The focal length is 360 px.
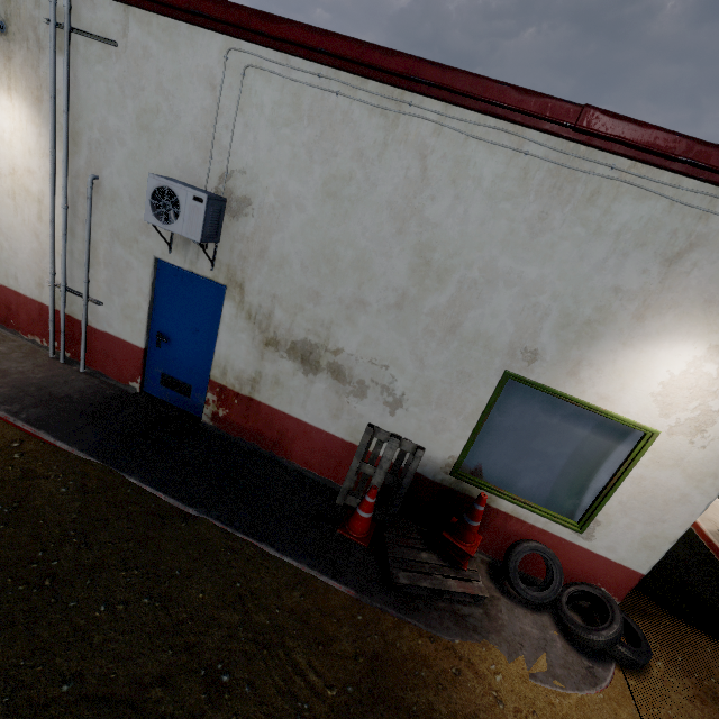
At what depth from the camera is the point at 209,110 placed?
411 centimetres

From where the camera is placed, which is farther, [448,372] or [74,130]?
[74,130]

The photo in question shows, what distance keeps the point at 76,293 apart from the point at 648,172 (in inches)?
284

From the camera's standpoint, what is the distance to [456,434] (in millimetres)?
4512

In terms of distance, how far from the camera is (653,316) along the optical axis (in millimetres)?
3604

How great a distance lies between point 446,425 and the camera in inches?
178

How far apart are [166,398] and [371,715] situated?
15.5 ft

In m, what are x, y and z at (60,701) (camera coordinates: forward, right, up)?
(2.49, -2.07, -2.37)

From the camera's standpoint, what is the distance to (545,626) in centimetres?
425

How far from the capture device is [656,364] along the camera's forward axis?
3.72 metres

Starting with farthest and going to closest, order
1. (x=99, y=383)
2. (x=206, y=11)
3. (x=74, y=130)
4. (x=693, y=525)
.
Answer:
(x=693, y=525), (x=99, y=383), (x=74, y=130), (x=206, y=11)

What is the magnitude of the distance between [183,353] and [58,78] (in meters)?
3.67

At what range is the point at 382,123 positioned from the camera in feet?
12.1

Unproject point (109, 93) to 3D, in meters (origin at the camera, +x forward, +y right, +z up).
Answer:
(4.35, -3.02, 3.21)

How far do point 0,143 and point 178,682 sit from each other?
270 inches

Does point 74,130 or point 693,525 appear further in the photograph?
point 693,525

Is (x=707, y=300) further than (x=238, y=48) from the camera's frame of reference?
No

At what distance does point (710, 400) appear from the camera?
3.70 m

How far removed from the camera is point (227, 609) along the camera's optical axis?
3.34 metres

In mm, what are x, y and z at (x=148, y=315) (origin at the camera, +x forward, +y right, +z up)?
(5215, -3056, 644)

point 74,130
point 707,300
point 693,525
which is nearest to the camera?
point 707,300

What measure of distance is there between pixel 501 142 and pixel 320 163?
1.87 m

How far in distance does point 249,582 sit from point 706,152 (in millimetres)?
5750
